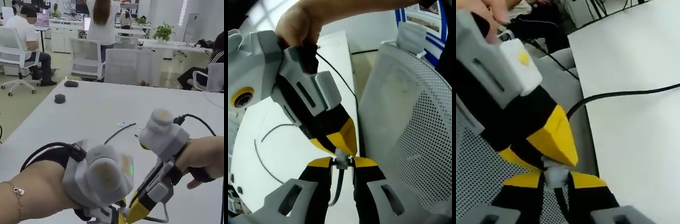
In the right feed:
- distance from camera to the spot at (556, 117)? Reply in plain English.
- The distance from the camera to the spot at (556, 117) is 0.092 m.
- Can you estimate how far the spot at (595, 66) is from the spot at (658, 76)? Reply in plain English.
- The spot at (595, 66) lies at a distance from the spot at (658, 76) of about 0.157 m.
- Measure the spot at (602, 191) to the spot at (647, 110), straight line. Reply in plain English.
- Straight-line distance, the spot at (602, 191) to the spot at (647, 110): 0.222 m.
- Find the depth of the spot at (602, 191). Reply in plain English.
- The z-distance from the camera to the spot at (602, 191) is 0.079 m.
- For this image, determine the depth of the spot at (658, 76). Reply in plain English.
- Looking through the camera, the spot at (658, 76) is about 0.267 m away.
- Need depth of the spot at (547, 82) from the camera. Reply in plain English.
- The camera is separated from the spot at (547, 82) by 0.312 m.
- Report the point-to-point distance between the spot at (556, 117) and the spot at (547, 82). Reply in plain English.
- The estimated distance from the spot at (547, 82) to the spot at (556, 117) is 0.233 m.
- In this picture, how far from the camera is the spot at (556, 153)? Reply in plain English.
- The distance from the camera to the spot at (556, 153) is 0.095 m.
